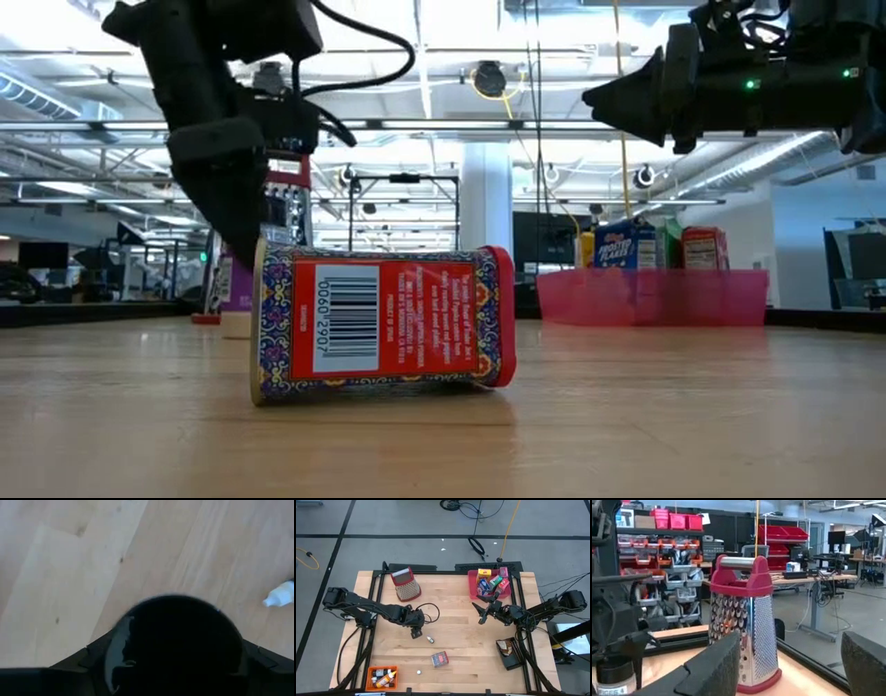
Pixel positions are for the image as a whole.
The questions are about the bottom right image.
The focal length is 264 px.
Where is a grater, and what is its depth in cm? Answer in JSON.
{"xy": [744, 623], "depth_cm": 47.3}
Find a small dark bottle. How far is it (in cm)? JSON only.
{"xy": [615, 677], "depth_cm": 34.3}
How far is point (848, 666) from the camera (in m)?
0.098
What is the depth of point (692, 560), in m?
2.227
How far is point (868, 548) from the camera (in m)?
5.761
